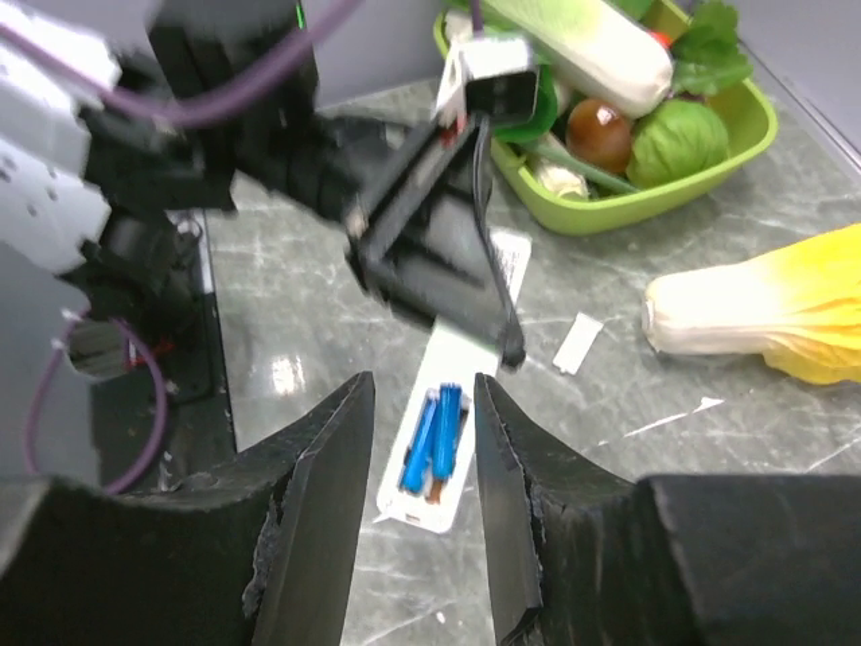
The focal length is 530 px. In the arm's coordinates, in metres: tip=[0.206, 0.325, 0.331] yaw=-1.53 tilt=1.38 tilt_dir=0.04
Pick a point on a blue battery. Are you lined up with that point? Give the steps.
Blue battery: at (447, 434)
Going straight down, the gripper lands at: (439, 468)
Gap right in the image: about 0.004 m
Gap up in the image: about 0.015 m
Image right, in the arm's axes = (cos(yaw), sin(yaw)) = (cos(-1.53), sin(-1.53)) = (0.041, -0.999)
Image up, in the arm's axes = (-sin(yaw), cos(yaw)) = (0.999, 0.041)
Move = gap right * image right + gap up * image up = 0.004 * (0.041, -0.999) + 0.015 * (0.999, 0.041) = (0.015, -0.003) m
New position = tip + move = (0.206, 0.325) + (0.015, -0.003) = (0.221, 0.322) m
Length of the move = sqrt(0.015^2 + (-0.003)^2) = 0.015 m
Lined up (within 0.02 m)? 0.015 < 0.02, so yes
